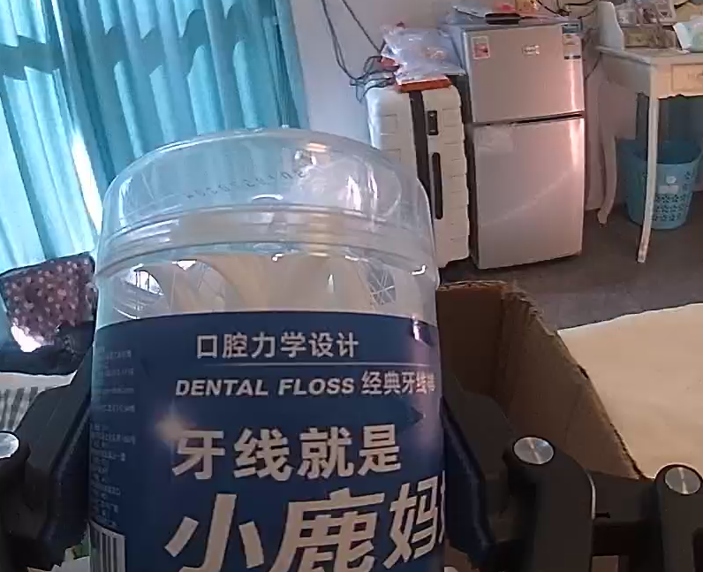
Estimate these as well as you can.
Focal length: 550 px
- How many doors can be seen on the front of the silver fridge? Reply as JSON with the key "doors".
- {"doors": 2}
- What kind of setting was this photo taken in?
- Indoors, in a lived-in room
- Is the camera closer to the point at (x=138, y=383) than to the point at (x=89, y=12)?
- Yes
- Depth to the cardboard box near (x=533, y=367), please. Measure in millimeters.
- 343 mm
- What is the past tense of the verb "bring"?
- Brought
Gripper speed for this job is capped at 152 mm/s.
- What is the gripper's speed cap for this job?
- 152 mm/s
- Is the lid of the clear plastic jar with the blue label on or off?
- On
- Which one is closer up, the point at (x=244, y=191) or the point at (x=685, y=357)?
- The point at (x=244, y=191)
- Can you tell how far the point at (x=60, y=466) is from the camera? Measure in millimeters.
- 70 mm
